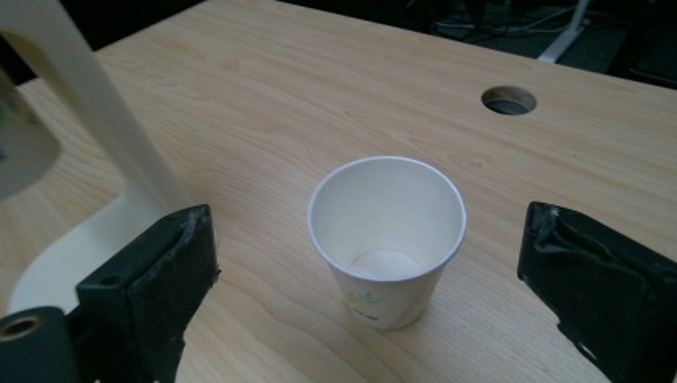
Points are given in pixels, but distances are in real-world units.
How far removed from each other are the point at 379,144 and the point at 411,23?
155.1cm

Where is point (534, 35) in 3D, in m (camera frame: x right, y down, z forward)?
(0.913, -0.727, 1.593)

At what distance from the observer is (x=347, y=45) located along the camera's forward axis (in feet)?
1.432

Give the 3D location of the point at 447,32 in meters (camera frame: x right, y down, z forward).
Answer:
(0.546, -0.788, 1.699)

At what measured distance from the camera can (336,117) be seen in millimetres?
340

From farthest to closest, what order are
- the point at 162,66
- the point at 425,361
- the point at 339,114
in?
the point at 162,66, the point at 339,114, the point at 425,361

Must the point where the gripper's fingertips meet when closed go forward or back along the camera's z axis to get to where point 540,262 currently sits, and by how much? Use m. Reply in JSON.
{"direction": "back", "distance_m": 0.032}

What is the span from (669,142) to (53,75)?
1.335 ft

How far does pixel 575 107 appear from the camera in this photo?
12.32 inches

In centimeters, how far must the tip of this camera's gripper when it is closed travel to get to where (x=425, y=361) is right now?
11.9

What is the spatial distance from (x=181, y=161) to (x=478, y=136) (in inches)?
10.61

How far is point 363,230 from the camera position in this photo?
0.216 metres

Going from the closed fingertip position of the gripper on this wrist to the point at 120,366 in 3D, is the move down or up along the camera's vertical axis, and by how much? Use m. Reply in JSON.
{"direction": "down", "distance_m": 0.022}

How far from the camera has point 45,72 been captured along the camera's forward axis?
15.0 cm

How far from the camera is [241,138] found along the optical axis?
1.098 ft

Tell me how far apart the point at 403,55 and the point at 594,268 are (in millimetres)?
383

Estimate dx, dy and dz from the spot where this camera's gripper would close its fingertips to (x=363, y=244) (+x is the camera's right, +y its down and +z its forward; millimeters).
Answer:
(8, 26, 116)

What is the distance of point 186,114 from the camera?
1.226ft

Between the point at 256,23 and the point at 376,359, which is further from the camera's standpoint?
the point at 256,23

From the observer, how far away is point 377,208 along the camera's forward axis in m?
0.201

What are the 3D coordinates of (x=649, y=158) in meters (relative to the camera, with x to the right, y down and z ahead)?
(0.240, -0.026, 0.265)

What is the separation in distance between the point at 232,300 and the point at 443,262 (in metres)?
0.144

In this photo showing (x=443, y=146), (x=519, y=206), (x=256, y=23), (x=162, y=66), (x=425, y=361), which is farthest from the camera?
(x=256, y=23)

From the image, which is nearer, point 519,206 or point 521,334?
point 521,334

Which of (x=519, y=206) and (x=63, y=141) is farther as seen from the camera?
(x=63, y=141)

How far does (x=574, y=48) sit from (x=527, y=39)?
19.5cm

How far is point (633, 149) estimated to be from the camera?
0.273 metres
